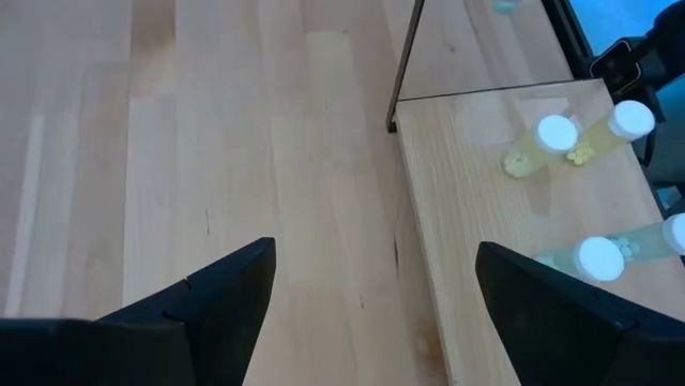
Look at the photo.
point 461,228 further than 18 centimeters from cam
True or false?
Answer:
True.
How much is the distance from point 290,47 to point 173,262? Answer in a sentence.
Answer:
Between point 290,47 and point 173,262, the distance is 24.9 centimeters.
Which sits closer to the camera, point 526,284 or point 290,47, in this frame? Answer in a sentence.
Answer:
Of the two, point 526,284 and point 290,47, the one nearest the camera is point 526,284.
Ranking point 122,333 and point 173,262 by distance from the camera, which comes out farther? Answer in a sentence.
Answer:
Given point 122,333 and point 173,262, the farther one from the lens is point 173,262.
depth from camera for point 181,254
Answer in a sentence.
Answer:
From where the picture was taken, point 181,254 is about 30.7 centimeters away.
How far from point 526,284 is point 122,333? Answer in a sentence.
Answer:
A string stretched from point 122,333 to point 526,284 would measure 8.1 centimeters.
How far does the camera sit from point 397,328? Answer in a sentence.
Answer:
From where the picture was taken, point 397,328 is about 29.2 centimeters away.
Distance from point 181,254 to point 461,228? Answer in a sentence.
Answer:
distance from point 461,228 to point 181,254 is roughly 24.1 centimeters
